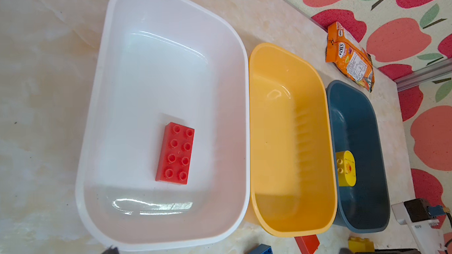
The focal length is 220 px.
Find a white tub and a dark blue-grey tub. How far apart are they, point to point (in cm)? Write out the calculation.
White tub: at (171, 70), depth ≈ 29.6 cm
Dark blue-grey tub: at (363, 214), depth ≈ 43.1 cm
Offset in the image plane ≈ 40.6 cm
Depth offset = 43.1 - 29.6 = 13.5 cm
Straight-line distance = √(offset in the image plane² + depth offset²) = √(40.6² + 13.5²) = 42.8 cm
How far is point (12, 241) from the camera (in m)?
0.186
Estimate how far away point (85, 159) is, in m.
0.170
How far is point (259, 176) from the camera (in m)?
0.339
